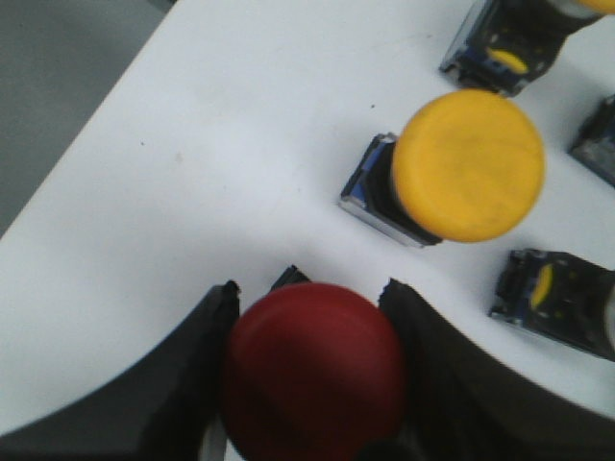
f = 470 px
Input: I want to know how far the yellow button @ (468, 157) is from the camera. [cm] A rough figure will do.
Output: It's 12 centimetres away.
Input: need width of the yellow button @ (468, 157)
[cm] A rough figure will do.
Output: It's about 4 centimetres across.
